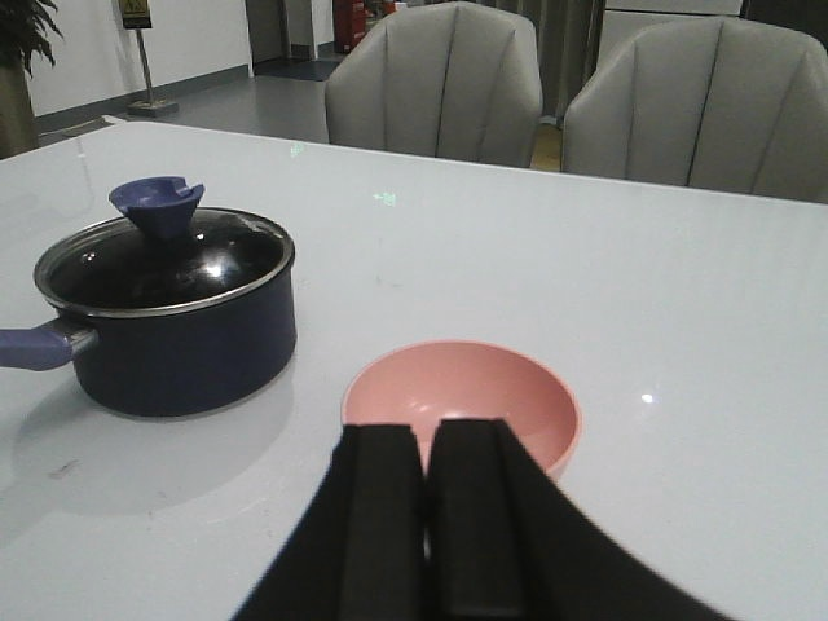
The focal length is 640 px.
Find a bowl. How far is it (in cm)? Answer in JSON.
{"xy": [421, 384], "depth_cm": 41.3}
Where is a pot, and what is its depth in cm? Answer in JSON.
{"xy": [171, 296], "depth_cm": 40.3}
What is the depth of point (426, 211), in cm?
77.9
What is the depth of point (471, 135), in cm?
138.3
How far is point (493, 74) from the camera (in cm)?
132.0
